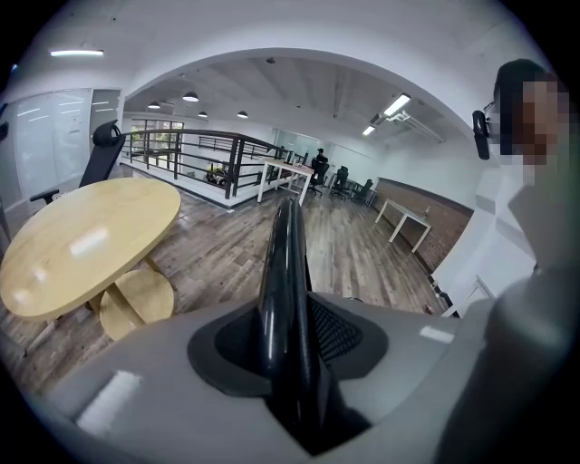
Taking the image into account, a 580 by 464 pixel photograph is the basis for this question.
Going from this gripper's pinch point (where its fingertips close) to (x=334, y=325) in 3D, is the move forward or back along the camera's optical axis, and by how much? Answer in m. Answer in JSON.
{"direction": "back", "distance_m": 0.039}

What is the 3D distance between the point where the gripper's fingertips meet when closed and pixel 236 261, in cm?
111.4

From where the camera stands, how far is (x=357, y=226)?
2.777m

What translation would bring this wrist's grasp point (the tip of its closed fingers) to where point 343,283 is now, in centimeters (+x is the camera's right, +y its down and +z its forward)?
(55.8, 48.3, 110.9)

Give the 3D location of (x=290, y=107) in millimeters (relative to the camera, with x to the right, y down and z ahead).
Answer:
(188, -4958, 4499)

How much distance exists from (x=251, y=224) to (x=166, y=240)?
3.129ft

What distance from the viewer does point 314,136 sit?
4906mm

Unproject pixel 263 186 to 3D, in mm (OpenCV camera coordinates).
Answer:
(-378, -706, 2209)

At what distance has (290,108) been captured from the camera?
451.5 cm

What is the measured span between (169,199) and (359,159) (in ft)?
20.829

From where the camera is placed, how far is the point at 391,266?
1703 mm

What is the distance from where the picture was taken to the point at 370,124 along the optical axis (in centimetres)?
344.2

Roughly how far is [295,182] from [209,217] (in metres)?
3.491

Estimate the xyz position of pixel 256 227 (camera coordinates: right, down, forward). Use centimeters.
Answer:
(-35.7, -1.7, 165.7)

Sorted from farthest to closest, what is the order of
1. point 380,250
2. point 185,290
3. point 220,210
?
point 380,250 > point 220,210 > point 185,290

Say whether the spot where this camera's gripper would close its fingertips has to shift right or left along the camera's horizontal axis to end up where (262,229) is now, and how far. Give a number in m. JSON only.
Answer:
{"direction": "left", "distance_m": 0.293}

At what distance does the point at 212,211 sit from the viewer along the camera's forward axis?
65.84 inches

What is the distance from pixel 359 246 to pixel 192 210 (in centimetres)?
243.3

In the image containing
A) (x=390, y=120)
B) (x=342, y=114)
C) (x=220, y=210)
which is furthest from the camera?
(x=342, y=114)

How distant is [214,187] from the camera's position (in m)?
2.038

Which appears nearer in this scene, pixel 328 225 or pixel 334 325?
pixel 334 325

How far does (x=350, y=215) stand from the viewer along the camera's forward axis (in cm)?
333.3

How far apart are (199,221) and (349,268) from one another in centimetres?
178.9

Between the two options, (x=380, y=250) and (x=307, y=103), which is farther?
(x=307, y=103)

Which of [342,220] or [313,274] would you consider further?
[342,220]

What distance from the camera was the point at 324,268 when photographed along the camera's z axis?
4.399ft

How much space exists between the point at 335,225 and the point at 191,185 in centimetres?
264.3
